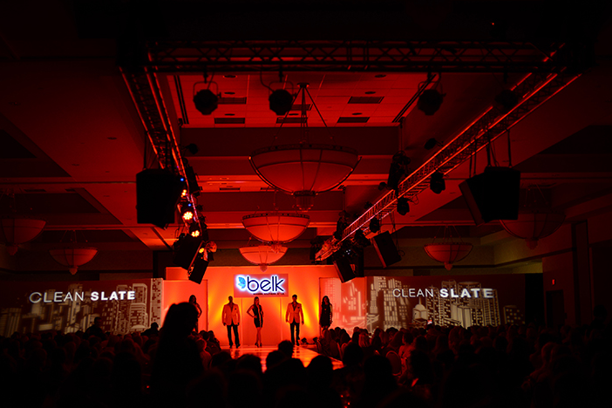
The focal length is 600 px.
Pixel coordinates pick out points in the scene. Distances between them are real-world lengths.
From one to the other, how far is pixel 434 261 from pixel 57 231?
1399cm

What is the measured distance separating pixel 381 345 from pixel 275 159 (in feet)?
15.1

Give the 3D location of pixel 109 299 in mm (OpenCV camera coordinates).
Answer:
(-6574, 3192, 20055)

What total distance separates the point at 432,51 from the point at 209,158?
4699 mm

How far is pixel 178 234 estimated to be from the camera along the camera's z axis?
58.4 ft

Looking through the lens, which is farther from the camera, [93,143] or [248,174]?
[248,174]

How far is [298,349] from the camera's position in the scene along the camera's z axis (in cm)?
1748

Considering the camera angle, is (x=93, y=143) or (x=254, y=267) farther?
(x=254, y=267)

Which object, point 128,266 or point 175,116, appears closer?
point 175,116

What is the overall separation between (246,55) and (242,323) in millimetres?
16954

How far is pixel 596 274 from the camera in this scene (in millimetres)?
15236

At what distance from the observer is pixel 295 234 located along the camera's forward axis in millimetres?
11776

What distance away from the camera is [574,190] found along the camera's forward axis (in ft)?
44.6

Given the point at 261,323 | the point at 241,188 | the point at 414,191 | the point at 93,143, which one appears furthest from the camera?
the point at 261,323

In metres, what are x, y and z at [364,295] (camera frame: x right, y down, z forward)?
(1.96, 3.07, 20.06)

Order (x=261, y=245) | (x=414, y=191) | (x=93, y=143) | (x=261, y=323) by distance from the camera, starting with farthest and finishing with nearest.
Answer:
(x=261, y=323), (x=261, y=245), (x=414, y=191), (x=93, y=143)

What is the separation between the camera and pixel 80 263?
1714cm

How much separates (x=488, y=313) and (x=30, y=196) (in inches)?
547

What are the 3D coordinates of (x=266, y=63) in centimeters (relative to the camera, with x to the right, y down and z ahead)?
(-33, -116, 495)

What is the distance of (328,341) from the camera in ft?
45.7

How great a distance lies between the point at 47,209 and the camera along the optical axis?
48.0ft

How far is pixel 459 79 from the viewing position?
23.7 ft

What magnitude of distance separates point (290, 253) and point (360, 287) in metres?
3.60
